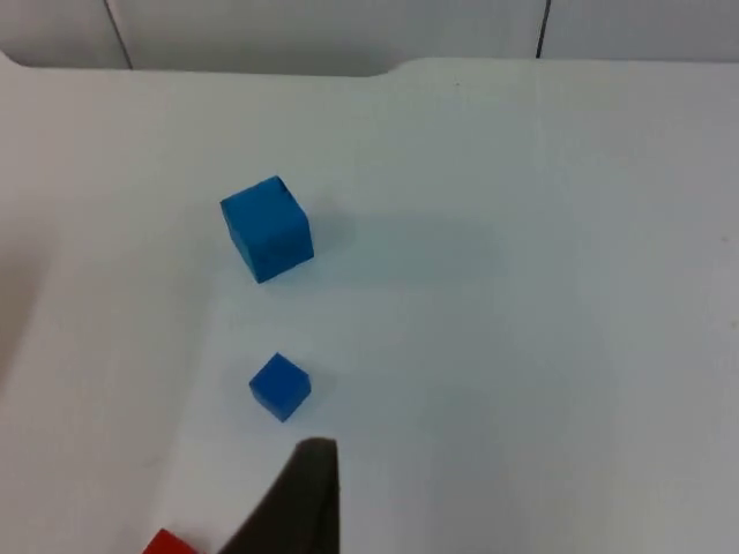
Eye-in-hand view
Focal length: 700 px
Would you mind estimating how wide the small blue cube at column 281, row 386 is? 1.3 inches
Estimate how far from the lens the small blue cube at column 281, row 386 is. 18.1 inches
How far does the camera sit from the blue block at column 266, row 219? 19.8 inches
